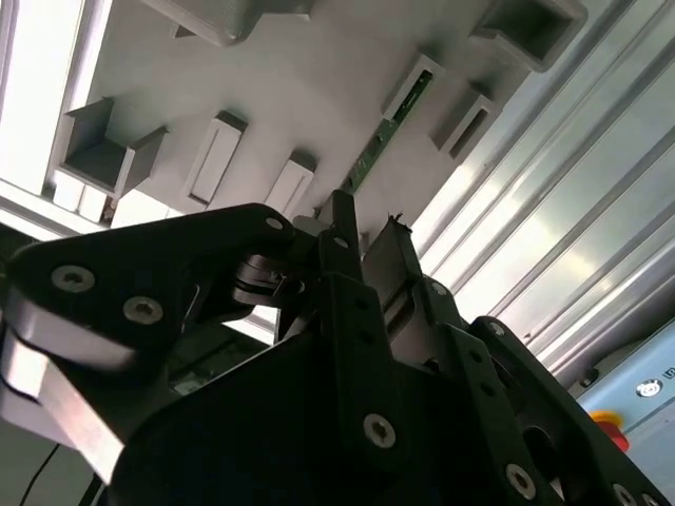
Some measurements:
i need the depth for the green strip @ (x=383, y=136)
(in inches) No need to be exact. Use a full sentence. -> In this image, the depth of the green strip @ (x=383, y=136) is roughly 9 inches.
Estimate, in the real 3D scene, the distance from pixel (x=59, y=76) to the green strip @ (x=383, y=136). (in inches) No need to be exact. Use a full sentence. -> The 3D distance between pixel (x=59, y=76) and the green strip @ (x=383, y=136) comes to 8 inches.
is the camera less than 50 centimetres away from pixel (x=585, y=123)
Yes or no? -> Yes.
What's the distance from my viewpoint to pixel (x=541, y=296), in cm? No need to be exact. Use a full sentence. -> Pixel (x=541, y=296) sits 31 centimetres from the camera.
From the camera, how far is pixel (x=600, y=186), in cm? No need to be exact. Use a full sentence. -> The distance between the lens and pixel (x=600, y=186) is 26 centimetres.
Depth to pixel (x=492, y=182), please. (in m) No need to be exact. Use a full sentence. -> The distance from the camera to pixel (x=492, y=182) is 0.26 metres.
